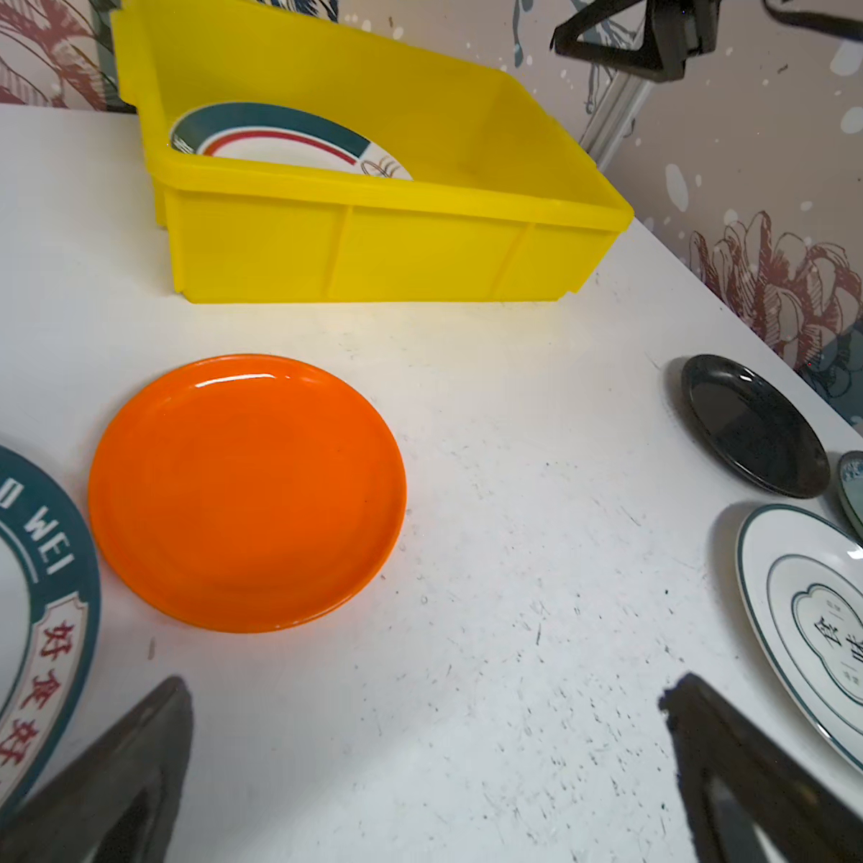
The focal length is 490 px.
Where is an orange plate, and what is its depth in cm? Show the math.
Location: (247, 495)
Edge pixels: (88, 493), (405, 493)
Span in the image = 405 - 88 = 317 px
Actual span ~ 15.0 cm
Depth = focal length * actual span / span in the image = 490 * 15.0 / 317 = 23.2 cm
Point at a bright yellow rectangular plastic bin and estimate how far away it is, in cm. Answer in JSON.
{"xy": [505, 223], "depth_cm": 35.9}
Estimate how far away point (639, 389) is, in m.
0.439
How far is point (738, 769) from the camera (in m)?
0.075
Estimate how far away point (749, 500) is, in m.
0.401
